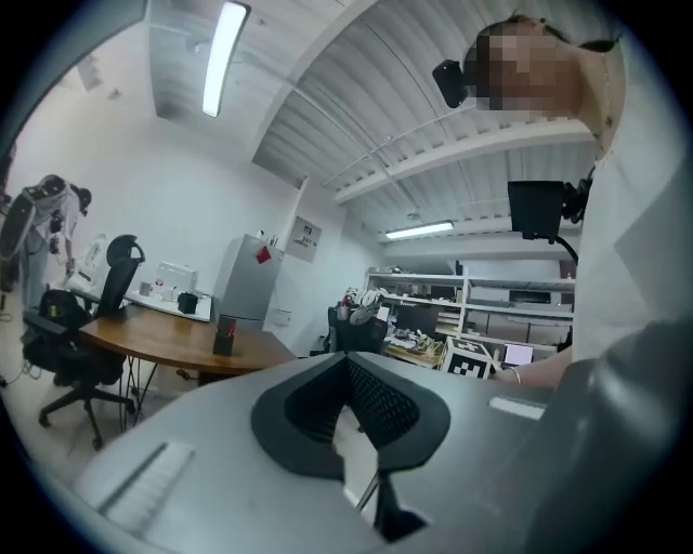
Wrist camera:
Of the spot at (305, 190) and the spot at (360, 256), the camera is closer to the spot at (305, 190).
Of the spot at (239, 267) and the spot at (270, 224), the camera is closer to the spot at (239, 267).
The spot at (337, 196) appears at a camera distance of 2.71 meters.
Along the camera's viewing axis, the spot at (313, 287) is 2.59 meters out.
